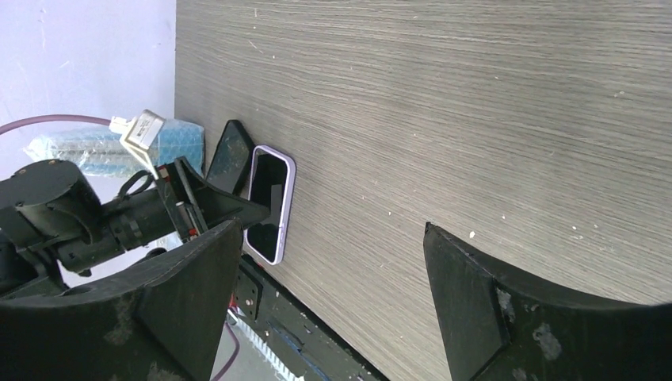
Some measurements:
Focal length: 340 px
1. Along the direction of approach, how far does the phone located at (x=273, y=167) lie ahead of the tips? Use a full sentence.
Measured along the approach axis, the fingertips are short of the phone located at (x=273, y=167) by 21.6 cm.
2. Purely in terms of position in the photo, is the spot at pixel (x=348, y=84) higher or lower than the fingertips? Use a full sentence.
In the photo, the spot at pixel (x=348, y=84) appears higher than the fingertips.
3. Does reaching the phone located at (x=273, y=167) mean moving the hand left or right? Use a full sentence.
The side of the gripper that the phone located at (x=273, y=167) is on is the left.
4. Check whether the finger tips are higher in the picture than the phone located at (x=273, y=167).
No.
